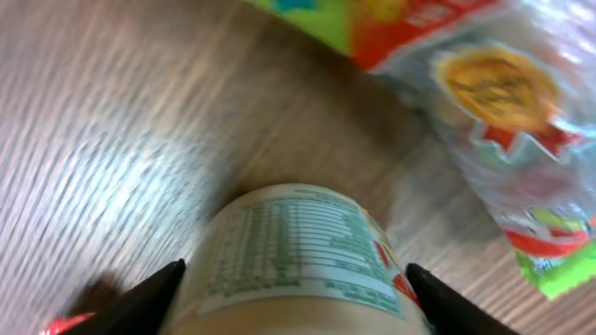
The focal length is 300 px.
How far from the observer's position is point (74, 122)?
0.307 feet

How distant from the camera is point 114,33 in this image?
84mm

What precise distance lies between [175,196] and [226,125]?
0.105 ft

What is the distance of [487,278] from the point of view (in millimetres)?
118

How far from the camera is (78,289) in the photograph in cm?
11.9

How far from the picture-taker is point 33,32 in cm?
8.4

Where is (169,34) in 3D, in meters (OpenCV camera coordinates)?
(-0.035, -0.037, 0.084)

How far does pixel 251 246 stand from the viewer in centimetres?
7.4

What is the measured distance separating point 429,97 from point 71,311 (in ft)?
0.511

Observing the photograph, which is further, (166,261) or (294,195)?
(166,261)

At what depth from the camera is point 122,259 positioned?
11.3 centimetres

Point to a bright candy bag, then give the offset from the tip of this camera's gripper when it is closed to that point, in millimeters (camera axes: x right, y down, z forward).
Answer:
[493,121], offset (45, -45, -26)

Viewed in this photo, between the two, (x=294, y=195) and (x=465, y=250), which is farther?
(x=465, y=250)

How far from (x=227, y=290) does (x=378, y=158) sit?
2.40 inches

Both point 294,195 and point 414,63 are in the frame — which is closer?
point 414,63

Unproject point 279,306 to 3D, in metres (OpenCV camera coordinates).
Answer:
(-0.003, 0.027, 0.058)

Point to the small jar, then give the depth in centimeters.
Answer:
(290, 251), 7.1 centimeters

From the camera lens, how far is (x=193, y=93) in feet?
0.297
